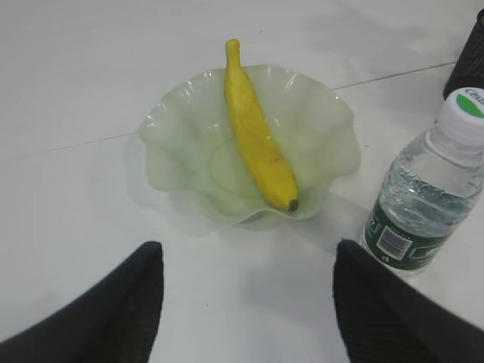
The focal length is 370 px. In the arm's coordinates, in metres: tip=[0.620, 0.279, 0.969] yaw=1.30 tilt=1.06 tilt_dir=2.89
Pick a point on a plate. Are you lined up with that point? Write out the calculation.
Plate: pixel (181, 144)
Going straight down, the gripper lands: below the picture
Offset right in the picture ≈ -0.076 m
Offset up in the picture ≈ 0.228 m
Picture right, in the arm's axes = (cos(yaw), sin(yaw)) = (cos(1.30), sin(1.30)) = (0.267, 0.964)
Picture up, in the arm's axes = (-sin(yaw), cos(yaw)) = (-0.964, 0.267)
Move = offset right × picture right + offset up × picture up = -0.076 × (0.267, 0.964) + 0.228 × (-0.964, 0.267) = (-0.240, -0.012) m
Target = tip + move = (0.620, 0.279) + (-0.240, -0.012) = (0.380, 0.267) m
Length of the move = √((-0.240)² + (-0.012)²) = 0.240 m
Lined up (within 0.02 m)? 0.240 ≥ 0.02, so no
